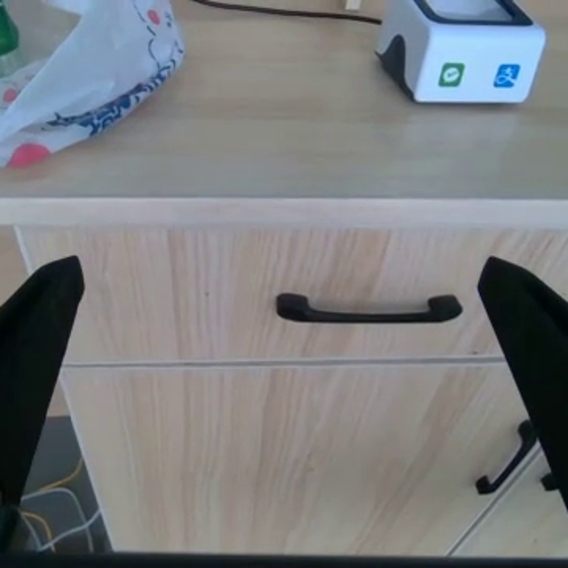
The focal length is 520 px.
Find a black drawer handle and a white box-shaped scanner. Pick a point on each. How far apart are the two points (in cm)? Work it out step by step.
Black drawer handle: at (295, 310), depth ~ 35.3 cm
White box-shaped scanner: at (459, 46), depth ~ 38.7 cm
Gap across the image ~ 23.3 cm
Depth gap = 38.7 - 35.3 = 3.4 cm
Straight-line distance = sqrt(gap across the image**2 + depth gap**2) = sqrt(23.3**2 + 3.4**2) = 23.5 cm
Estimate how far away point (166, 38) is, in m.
0.39
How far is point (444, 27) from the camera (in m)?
0.38
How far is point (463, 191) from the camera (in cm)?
32.0
